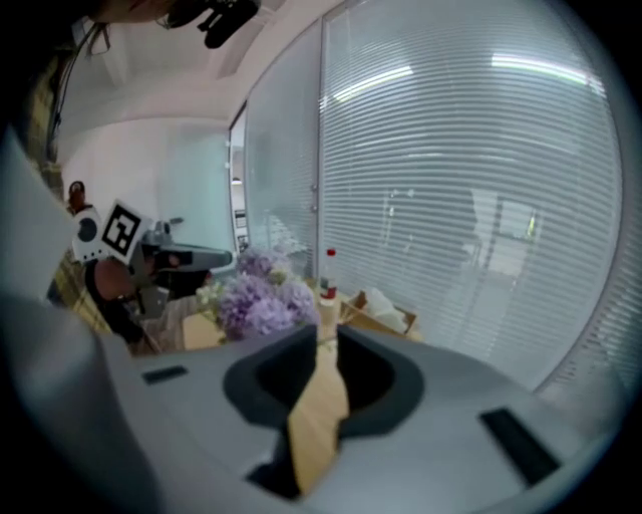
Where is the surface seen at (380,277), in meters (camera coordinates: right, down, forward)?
(0.207, 0.092, 0.526)

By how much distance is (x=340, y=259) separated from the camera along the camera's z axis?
25.67 inches

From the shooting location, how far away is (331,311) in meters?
0.543

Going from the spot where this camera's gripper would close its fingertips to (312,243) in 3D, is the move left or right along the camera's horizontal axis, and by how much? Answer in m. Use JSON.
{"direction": "left", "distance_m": 0.049}

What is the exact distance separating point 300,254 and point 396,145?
0.681 metres

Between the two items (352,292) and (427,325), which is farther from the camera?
(352,292)

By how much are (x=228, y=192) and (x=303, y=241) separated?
187.7 centimetres

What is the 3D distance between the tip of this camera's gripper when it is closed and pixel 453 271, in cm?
43.8

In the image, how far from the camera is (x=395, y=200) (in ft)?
1.426

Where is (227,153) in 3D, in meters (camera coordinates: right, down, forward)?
(-1.409, -1.449, 1.748)

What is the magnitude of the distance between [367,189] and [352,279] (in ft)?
1.189

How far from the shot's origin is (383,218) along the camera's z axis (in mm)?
478

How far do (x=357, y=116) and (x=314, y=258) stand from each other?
64.1cm

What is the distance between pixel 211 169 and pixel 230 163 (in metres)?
0.291

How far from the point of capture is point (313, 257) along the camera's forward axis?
0.750m

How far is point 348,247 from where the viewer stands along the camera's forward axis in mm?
611

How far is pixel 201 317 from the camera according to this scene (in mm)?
434

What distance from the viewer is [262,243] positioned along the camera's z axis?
1231mm

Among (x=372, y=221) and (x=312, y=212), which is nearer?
(x=372, y=221)

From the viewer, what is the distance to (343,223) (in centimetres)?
60.4

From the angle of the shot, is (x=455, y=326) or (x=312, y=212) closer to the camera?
(x=455, y=326)

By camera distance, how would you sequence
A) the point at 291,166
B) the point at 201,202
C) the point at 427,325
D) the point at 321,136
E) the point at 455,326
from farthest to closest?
the point at 201,202, the point at 291,166, the point at 321,136, the point at 427,325, the point at 455,326

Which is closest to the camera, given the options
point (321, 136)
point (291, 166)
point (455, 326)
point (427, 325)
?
point (455, 326)

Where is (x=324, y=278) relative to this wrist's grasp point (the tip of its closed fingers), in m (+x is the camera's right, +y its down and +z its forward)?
(0.010, 0.042, 0.433)

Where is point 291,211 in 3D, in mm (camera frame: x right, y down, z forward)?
(-186, -236, 839)

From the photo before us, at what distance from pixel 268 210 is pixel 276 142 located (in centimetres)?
47.4

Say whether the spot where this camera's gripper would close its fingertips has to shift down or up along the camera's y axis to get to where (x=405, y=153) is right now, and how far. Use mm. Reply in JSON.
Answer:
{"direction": "up", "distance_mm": 353}
